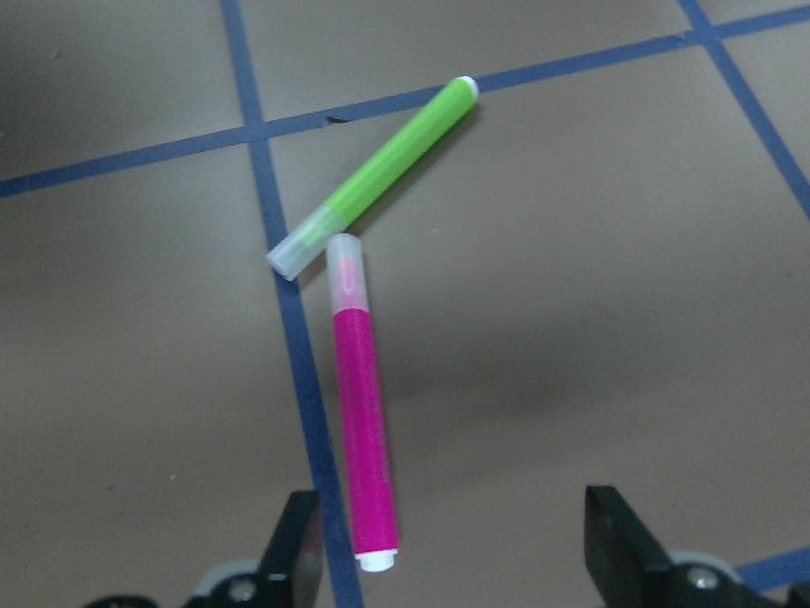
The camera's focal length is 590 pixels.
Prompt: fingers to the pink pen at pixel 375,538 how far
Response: 2.5 in

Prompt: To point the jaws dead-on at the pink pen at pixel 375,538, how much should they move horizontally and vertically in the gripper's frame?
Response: left: 0.9 in and down: 1.3 in

